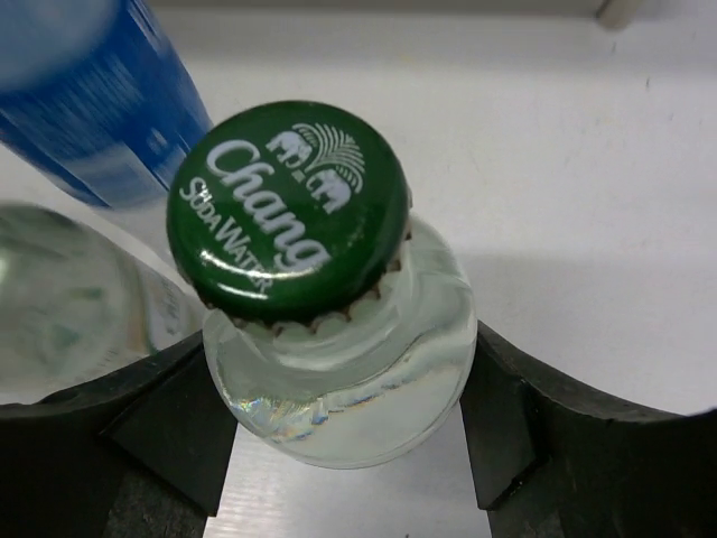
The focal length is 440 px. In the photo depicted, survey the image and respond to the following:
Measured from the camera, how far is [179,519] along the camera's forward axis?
9.5 centimetres

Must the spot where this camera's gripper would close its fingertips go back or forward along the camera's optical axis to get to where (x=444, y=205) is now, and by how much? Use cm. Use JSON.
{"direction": "forward", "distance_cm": 11.9}

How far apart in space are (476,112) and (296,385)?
0.249 m

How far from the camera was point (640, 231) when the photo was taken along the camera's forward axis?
0.264 meters

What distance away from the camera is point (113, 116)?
0.130m

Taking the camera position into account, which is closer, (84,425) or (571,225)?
(84,425)

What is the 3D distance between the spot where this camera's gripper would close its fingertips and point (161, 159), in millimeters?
88

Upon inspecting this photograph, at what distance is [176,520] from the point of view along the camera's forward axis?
0.094m

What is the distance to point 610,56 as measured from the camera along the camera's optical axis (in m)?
0.306

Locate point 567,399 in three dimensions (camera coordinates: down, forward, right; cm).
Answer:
(2.3, 7.5, 3.4)

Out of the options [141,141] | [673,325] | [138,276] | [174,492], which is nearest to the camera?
[174,492]

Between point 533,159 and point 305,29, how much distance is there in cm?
18.3

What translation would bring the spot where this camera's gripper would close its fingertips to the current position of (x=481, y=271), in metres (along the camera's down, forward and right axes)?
(-0.015, 0.106, 0.071)

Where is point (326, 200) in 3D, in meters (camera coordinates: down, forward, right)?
(-0.010, 0.069, -0.006)

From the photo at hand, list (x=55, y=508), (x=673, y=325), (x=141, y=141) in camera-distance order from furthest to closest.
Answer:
(x=673, y=325) > (x=141, y=141) > (x=55, y=508)

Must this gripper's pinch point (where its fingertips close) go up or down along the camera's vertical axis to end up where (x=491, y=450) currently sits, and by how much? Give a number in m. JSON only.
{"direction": "down", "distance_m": 0.025}

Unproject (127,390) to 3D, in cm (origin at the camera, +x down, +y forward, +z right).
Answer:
(2.3, 8.0, -4.4)

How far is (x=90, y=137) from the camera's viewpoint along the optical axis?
13.1cm

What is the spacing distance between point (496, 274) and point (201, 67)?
0.239 metres

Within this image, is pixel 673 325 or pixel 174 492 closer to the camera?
pixel 174 492

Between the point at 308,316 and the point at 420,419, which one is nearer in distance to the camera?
the point at 308,316

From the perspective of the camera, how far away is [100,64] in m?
0.119

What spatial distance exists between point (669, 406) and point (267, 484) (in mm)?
215

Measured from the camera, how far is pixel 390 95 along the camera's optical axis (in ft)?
0.962

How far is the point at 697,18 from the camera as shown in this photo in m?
0.317

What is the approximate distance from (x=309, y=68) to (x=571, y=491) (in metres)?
0.298

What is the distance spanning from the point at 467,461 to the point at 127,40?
22.5 centimetres
